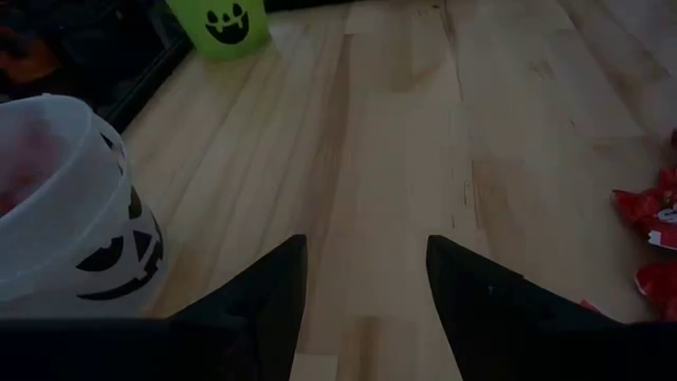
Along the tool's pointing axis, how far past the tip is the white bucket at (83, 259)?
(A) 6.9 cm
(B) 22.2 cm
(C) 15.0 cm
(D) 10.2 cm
A
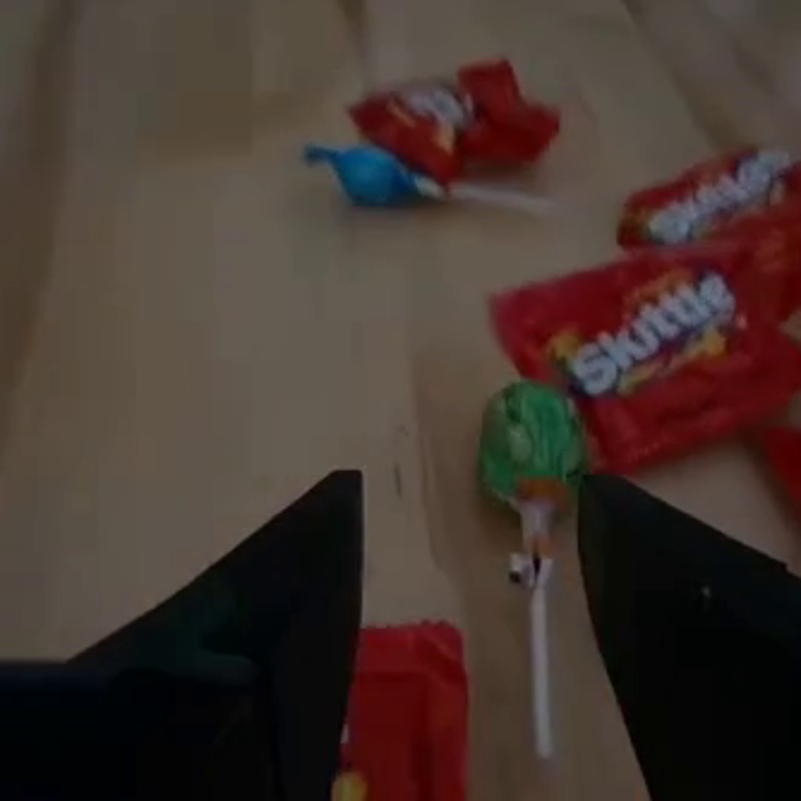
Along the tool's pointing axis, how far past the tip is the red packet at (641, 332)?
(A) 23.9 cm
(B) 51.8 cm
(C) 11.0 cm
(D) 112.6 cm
C
